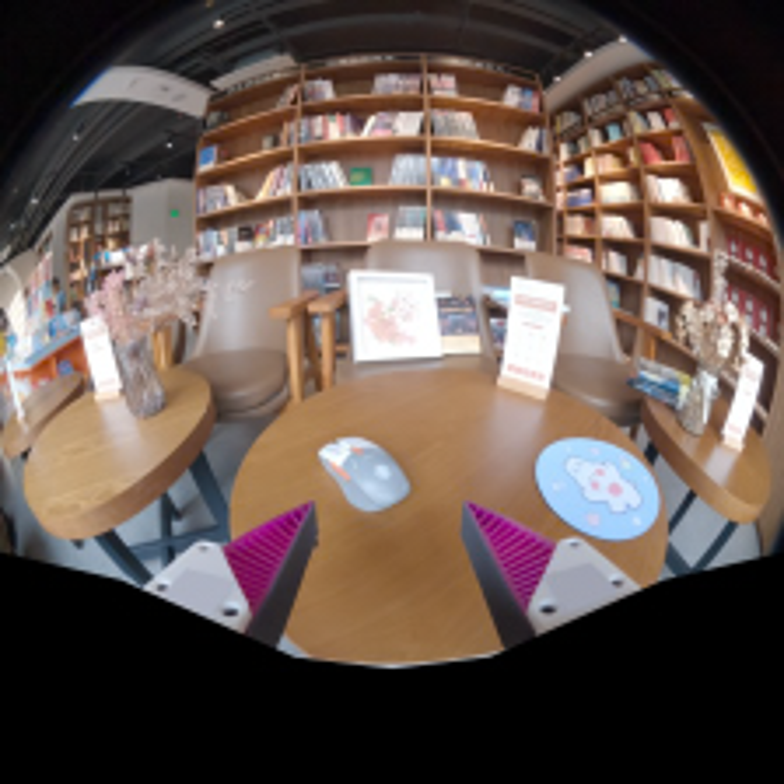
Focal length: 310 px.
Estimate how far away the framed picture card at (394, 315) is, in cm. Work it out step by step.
Actual size ≈ 27.7 cm
Edge pixels: (351, 315), (435, 315)
Size in the image = 435 - 351 = 84 px
Depth = focal length · actual size / size in the image = 310 · 27.7 / 84 = 102.2 cm
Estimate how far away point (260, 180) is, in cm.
172.3
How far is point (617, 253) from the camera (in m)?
2.07
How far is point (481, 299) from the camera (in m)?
1.07
